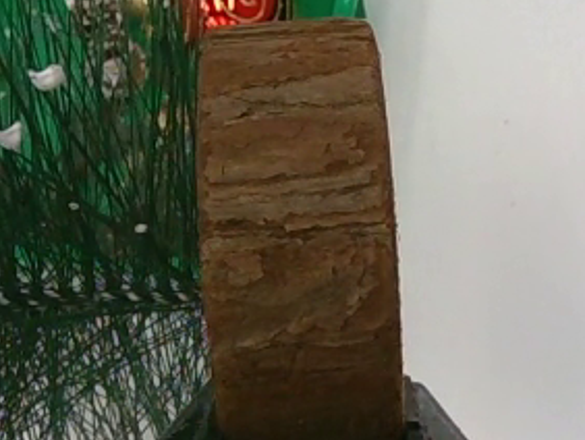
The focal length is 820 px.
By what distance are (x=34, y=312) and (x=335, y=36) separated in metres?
0.084

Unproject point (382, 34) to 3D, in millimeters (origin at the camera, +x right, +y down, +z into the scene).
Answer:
(59, -119, 531)

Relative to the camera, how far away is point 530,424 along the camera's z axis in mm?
420

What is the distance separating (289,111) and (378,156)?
0.014 metres

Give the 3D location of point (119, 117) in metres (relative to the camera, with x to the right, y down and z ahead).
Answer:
(-0.032, -0.019, 0.158)

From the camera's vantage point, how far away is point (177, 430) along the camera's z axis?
4.54 inches

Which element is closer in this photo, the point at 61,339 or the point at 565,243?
the point at 61,339

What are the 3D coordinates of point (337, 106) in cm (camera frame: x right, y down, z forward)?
(0.6, -1.5, 11.2)

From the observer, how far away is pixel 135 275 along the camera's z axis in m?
0.159

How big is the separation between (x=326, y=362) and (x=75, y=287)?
0.230 feet

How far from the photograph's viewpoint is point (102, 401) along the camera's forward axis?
16.4 cm

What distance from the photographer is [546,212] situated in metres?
0.463

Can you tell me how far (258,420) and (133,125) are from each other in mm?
68

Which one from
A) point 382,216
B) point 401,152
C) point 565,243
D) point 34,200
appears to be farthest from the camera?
point 401,152

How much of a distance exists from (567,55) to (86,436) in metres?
0.422

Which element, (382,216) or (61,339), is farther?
(61,339)

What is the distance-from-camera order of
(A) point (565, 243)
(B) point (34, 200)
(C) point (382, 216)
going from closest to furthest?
(C) point (382, 216) < (B) point (34, 200) < (A) point (565, 243)

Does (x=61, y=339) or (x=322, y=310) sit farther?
(x=61, y=339)

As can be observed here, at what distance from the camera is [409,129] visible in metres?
0.502

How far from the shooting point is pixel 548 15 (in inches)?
20.14

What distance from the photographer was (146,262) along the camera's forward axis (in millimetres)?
158

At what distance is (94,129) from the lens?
6.22 inches
